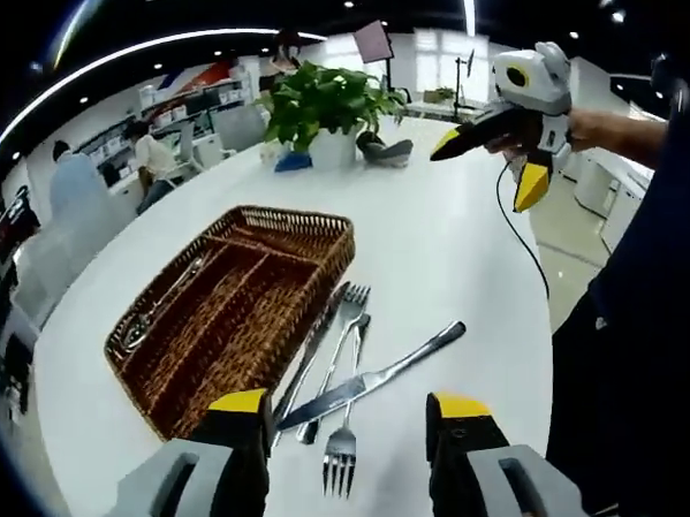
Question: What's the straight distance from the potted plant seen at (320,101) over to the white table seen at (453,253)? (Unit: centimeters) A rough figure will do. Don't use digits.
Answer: Forty-four centimetres.

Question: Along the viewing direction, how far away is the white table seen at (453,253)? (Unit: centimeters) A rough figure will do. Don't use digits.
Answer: Thirty-five centimetres.

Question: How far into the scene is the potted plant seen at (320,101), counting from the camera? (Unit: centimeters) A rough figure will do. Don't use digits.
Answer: Forty-eight centimetres.

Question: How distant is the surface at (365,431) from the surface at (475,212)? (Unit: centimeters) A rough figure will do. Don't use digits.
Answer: Forty-three centimetres.

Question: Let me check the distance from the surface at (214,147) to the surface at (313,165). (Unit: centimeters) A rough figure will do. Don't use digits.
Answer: Two hundred twenty centimetres.

